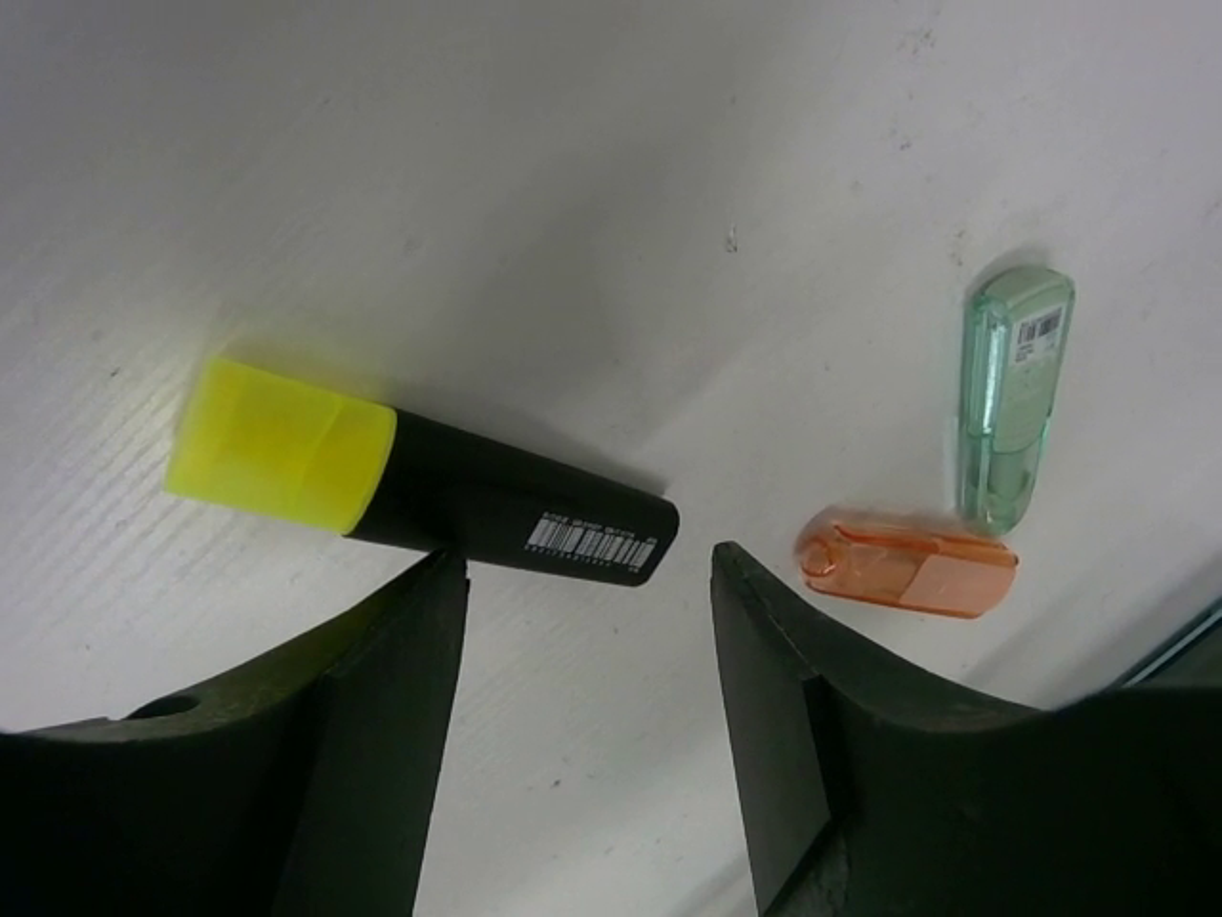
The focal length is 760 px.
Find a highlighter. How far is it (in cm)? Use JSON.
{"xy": [270, 444], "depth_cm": 13.0}
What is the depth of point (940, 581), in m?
0.230
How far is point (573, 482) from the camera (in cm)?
16.5
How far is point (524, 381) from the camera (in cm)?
15.7
